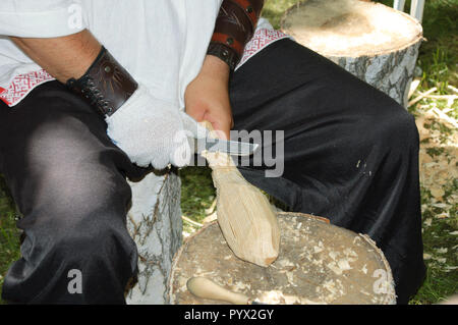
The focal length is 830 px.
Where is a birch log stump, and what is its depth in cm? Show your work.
Pixel: (155, 234)
Edges: (149, 304), (159, 175)
Span in the image = √((159 - 149)² + (304 - 175)²) = 129 px
True span ≈ 20.6 cm
Distance from the camera = focal length × true span / span in the image = 830 × 20.6 / 129 = 132.5 cm
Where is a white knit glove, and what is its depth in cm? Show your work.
Pixel: (153, 130)
Edges: (113, 114), (190, 147)
Span in the image = √((190 - 113)² + (147 - 114)²) = 84 px
True span ≈ 11.6 cm
Distance from the camera = focal length × true span / span in the image = 830 × 11.6 / 84 = 114.6 cm
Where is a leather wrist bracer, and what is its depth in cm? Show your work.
Pixel: (105, 84)
Edges: (69, 78), (134, 91)
Span in the image = √((134 - 69)² + (91 - 78)²) = 66 px
True span ≈ 9.1 cm
Distance from the camera = focal length × true span / span in the image = 830 × 9.1 / 66 = 114.4 cm
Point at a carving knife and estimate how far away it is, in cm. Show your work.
Pixel: (213, 143)
Edges: (184, 127), (251, 154)
Span in the image = √((251 - 184)² + (154 - 127)²) = 72 px
True span ≈ 10.3 cm
Distance from the camera = focal length × true span / span in the image = 830 × 10.3 / 72 = 118.7 cm
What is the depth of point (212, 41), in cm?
128.4
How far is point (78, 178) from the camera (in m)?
1.036
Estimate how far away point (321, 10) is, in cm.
166.5
